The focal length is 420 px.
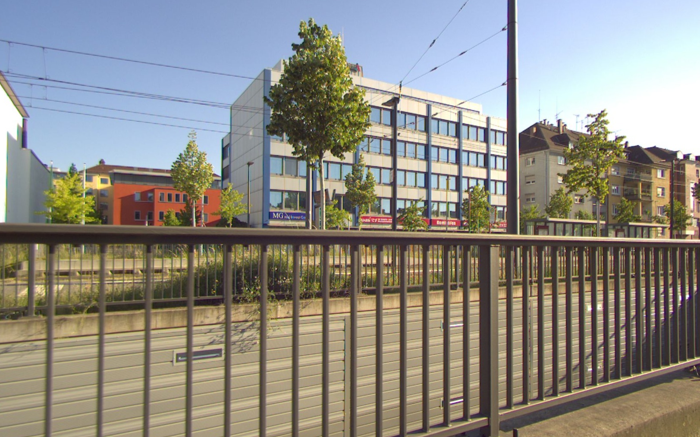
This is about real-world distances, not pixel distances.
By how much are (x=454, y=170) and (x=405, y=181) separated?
780 cm

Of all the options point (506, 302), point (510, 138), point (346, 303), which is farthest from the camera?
point (510, 138)

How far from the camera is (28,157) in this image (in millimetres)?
42207

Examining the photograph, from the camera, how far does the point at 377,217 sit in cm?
4815

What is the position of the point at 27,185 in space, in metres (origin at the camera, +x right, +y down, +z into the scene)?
(-31.87, -3.18, 42.03)

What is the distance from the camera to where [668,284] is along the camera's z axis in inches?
120

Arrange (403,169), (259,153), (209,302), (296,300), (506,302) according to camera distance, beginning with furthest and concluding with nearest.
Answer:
(403,169) > (259,153) > (506,302) > (296,300) > (209,302)

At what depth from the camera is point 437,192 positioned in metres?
53.0

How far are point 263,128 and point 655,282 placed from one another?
6999 millimetres

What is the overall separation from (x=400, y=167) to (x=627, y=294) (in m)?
48.4

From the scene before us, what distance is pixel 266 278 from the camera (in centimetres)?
745

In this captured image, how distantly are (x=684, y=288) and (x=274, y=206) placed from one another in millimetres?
40572

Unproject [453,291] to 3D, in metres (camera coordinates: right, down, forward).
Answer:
(2.16, 1.47, 8.84)

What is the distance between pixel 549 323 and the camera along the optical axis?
34.1 feet

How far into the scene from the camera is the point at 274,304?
6.82m

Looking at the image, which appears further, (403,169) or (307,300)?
(403,169)

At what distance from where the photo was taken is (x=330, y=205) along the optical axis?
39.6 metres

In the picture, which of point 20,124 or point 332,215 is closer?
point 332,215

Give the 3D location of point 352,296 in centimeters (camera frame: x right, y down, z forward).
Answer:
(3, 135, 757)

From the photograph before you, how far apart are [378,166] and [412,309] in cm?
4151

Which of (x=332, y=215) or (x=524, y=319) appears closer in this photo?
(x=524, y=319)

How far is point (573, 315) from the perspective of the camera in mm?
10892

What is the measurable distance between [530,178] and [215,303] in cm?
7068
